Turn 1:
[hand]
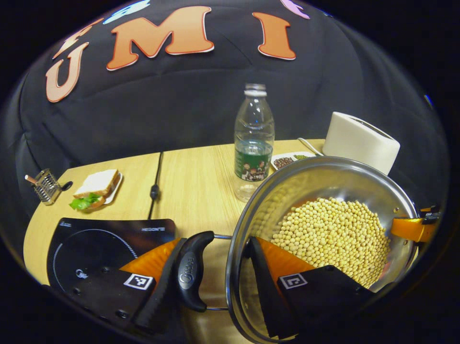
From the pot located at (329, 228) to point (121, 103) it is 63.5 centimetres.
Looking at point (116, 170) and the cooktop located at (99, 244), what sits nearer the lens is the cooktop located at (99, 244).
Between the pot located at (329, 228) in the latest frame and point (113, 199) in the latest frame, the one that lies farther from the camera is point (113, 199) in the latest frame.
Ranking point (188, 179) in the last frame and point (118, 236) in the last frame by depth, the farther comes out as point (188, 179) in the last frame.
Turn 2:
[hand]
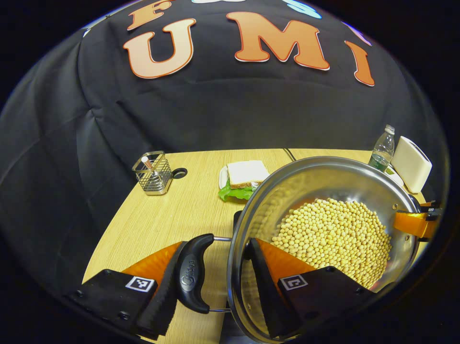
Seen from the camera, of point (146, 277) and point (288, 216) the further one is point (288, 216).
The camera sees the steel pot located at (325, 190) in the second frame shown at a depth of 20.6 centimetres.
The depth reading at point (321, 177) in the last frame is 19.2 centimetres.
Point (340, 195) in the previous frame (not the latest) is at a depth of 21.1 centimetres.
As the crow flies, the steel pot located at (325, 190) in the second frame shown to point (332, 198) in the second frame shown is 2.5 centimetres.
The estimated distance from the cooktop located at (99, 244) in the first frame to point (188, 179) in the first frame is 26.3 centimetres.
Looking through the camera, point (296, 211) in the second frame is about 19.7 centimetres away.
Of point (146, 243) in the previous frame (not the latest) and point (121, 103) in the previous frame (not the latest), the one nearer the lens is point (146, 243) in the previous frame (not the latest).
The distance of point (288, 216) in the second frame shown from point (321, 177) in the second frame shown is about 7.9 centimetres.
